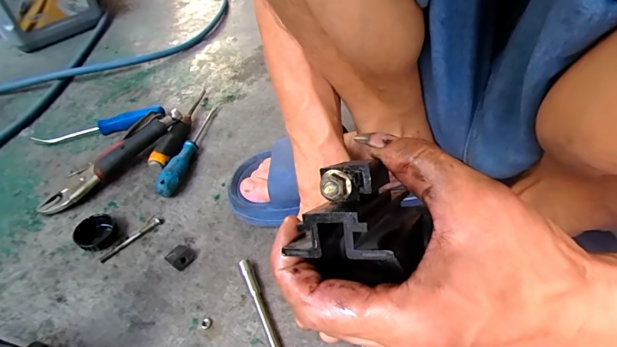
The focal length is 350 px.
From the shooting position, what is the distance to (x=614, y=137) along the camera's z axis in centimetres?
13.5

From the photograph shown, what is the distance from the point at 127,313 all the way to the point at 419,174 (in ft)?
1.13

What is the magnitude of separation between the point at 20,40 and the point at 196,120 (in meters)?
0.51

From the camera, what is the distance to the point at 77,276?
1.284ft

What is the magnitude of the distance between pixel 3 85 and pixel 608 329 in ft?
2.81

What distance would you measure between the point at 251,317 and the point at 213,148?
26.8 centimetres

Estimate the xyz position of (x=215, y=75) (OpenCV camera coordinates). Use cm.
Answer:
(-18.1, -19.0, 68.0)

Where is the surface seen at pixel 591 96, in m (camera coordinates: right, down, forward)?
(0.111, -0.030, 0.138)

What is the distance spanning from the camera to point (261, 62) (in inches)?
27.98

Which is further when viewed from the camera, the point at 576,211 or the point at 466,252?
the point at 576,211

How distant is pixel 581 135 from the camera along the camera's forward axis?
150 mm

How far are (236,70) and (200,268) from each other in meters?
0.43

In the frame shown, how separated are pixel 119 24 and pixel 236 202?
69.5cm

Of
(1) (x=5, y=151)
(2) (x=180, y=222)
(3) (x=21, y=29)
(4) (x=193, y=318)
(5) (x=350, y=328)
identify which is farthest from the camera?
(3) (x=21, y=29)

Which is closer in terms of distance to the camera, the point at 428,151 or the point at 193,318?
the point at 428,151

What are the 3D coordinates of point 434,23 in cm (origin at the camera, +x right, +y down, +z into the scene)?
(8.0, -9.5, 22.4)

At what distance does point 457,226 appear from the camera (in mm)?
143

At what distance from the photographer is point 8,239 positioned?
0.43 metres

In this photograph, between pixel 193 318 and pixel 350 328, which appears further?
pixel 193 318

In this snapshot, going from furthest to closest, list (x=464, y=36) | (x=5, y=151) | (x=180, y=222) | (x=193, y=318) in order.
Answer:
1. (x=5, y=151)
2. (x=180, y=222)
3. (x=193, y=318)
4. (x=464, y=36)

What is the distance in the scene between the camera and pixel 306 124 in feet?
1.05

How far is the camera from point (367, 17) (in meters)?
0.20

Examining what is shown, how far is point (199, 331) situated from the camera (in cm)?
34.7
